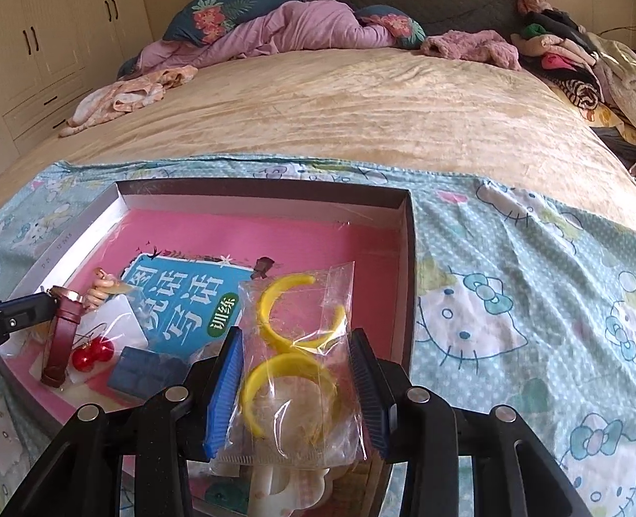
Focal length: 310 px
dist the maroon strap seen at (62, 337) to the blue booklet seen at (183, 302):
92 mm
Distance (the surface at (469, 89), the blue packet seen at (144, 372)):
802 mm
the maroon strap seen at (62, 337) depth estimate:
137 mm
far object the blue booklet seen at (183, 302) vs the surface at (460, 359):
the blue booklet seen at (183, 302)
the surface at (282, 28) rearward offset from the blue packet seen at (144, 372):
920 mm
